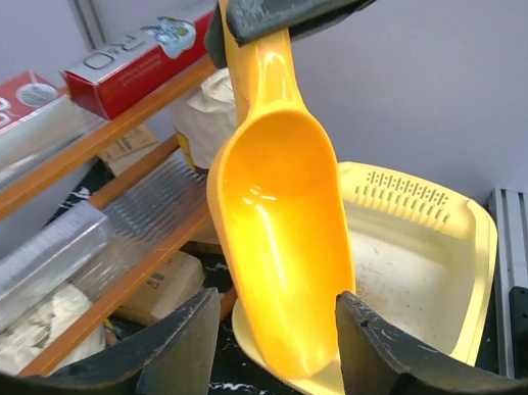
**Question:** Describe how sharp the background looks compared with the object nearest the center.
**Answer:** The background shelf items look somewhat soft and blurry, while the central object is clearer.

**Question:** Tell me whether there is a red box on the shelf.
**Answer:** Yes, there is a red box.

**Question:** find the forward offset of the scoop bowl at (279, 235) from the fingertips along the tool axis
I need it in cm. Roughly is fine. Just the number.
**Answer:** 5

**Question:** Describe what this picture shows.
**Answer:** A glossy yellow-orange scoop hangs from a dark gripper in front of a cream plastic basket, with boxes and containers on a tilted shelf to the left and two dark gripper fingers at the bottom.

